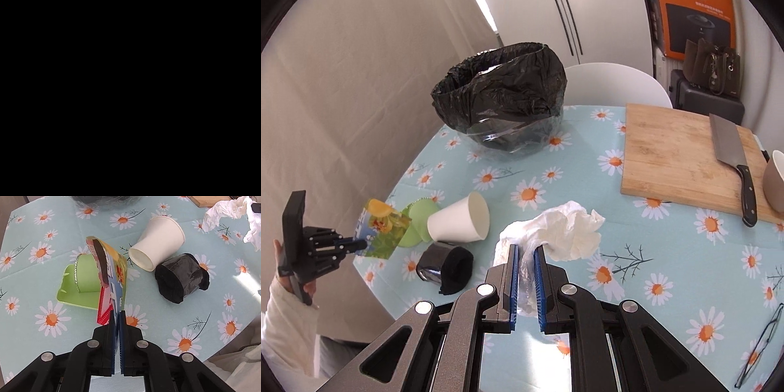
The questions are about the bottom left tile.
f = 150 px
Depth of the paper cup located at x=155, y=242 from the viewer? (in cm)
It's about 22.7 cm away.
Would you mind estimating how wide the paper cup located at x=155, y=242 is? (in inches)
Around 2.5 in, I'd say.
